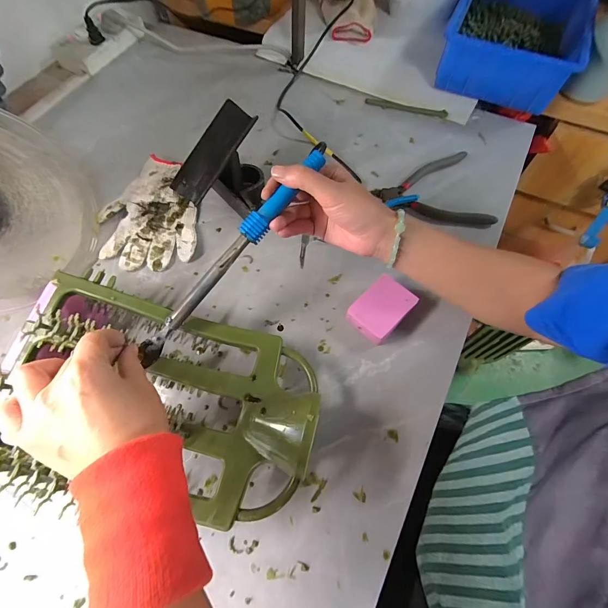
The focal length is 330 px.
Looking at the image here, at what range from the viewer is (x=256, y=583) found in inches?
11.97

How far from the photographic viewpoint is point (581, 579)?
0.561ft

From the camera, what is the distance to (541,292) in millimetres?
347

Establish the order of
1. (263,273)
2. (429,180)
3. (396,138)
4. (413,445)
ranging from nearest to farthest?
(413,445) < (263,273) < (429,180) < (396,138)

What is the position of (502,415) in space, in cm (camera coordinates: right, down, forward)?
(17.3, 9.8, 28.6)

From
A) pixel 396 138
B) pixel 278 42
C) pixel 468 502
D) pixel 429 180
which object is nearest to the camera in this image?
pixel 468 502

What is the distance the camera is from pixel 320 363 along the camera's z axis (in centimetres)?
38.8

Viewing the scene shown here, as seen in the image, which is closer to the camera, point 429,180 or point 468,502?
point 468,502

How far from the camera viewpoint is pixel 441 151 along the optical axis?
52.3cm

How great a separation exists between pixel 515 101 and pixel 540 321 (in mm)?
431

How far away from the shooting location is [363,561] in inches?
12.15

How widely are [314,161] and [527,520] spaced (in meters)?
0.331

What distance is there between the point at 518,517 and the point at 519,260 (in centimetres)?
24.1

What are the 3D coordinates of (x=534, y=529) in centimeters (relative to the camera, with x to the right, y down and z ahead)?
(14.6, 14.3, 20.9)

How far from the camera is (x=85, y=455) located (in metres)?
0.211

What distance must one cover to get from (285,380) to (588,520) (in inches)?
10.70

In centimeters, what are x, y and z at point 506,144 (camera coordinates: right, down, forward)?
(32.3, -25.5, 52.4)

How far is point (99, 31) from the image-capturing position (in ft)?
2.230

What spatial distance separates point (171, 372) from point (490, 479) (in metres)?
0.308

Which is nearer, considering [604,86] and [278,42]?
[604,86]

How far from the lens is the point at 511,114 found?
595mm

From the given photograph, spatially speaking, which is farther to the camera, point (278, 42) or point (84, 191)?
point (278, 42)

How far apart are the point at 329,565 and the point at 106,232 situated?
1.649 ft
